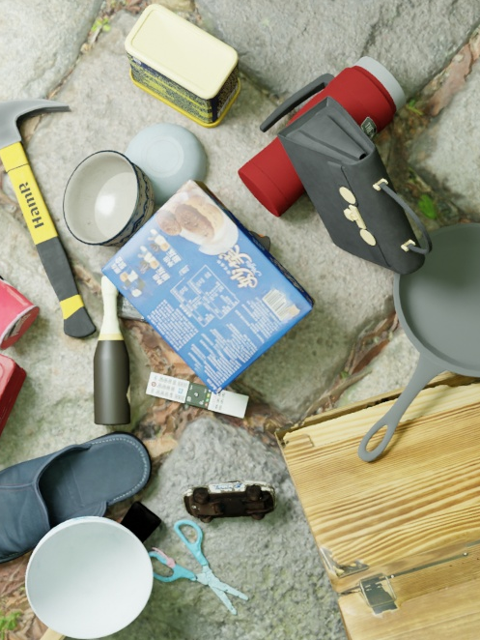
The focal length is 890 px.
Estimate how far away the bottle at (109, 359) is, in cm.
109.8
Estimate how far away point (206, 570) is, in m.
1.083
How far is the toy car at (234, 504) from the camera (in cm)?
107.4
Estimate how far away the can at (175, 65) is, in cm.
107.9
